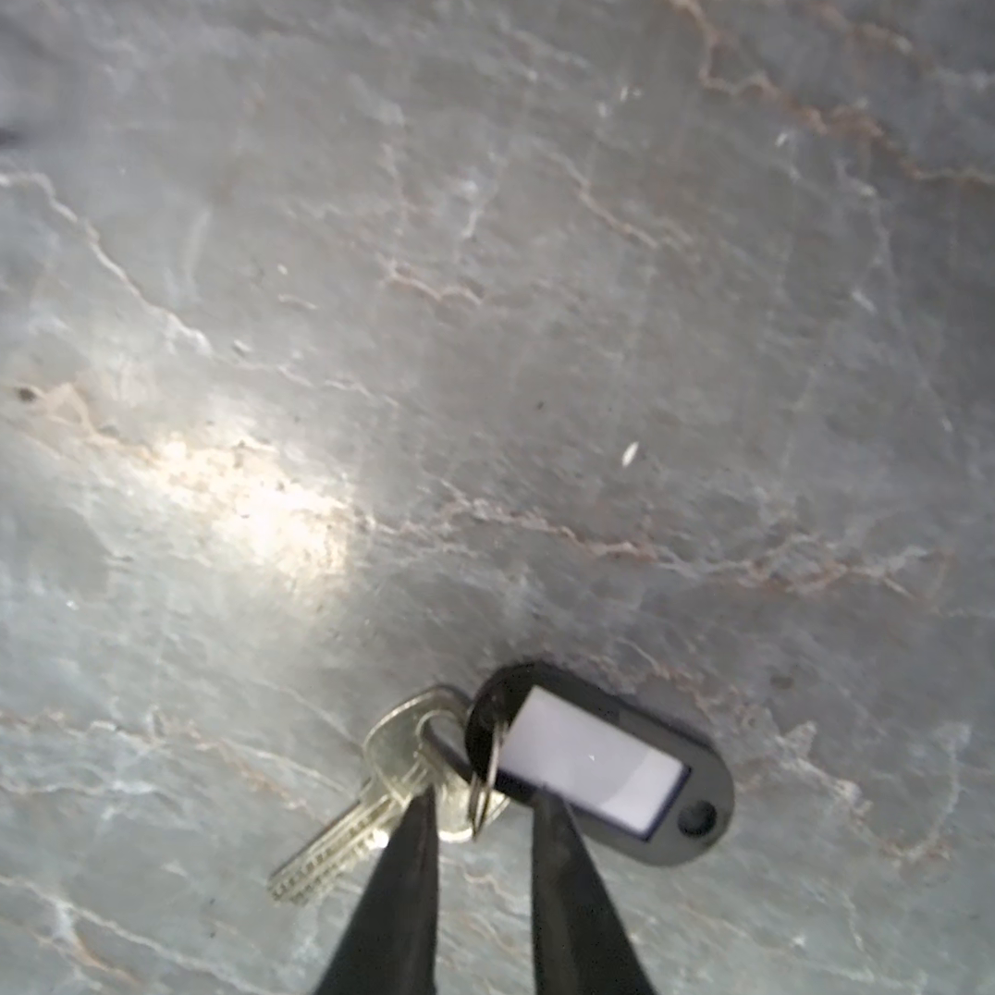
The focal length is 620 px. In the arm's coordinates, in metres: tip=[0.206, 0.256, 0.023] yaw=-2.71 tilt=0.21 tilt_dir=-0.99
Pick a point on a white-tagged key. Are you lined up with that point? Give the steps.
White-tagged key: pixel (401, 771)
Where the gripper would land: (476, 776)
Offset right in the image: about -0.013 m
Offset up in the image: about 0.000 m
Image right, in the arm's axes = (cos(yaw), sin(yaw)) = (cos(-2.71), sin(-2.71)) = (-0.908, -0.418)
Image up, in the arm's axes = (-sin(yaw), cos(yaw)) = (0.418, -0.908)
Move = offset right * image right + offset up * image up = -0.013 * (-0.908, -0.418) + 0.000 * (0.418, -0.908) = (0.012, 0.005) m
New position = tip + move = (0.206, 0.256) + (0.012, 0.005) = (0.218, 0.261) m
Length of the move = sqrt(0.012^2 + 0.005^2) = 0.013 m
Lined up (within 0.02 m)? 0.013 < 0.02, so yes
